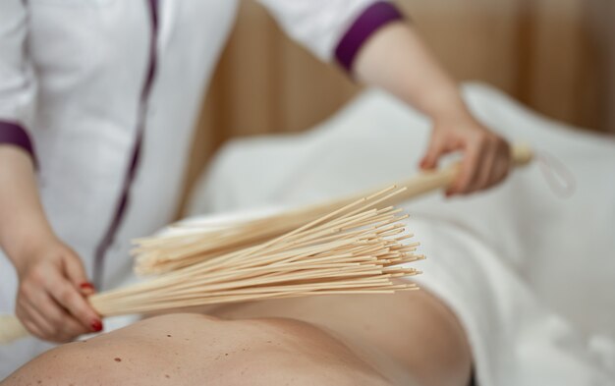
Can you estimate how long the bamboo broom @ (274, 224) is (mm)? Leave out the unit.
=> 460
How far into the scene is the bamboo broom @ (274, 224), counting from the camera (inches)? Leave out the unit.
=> 59.2
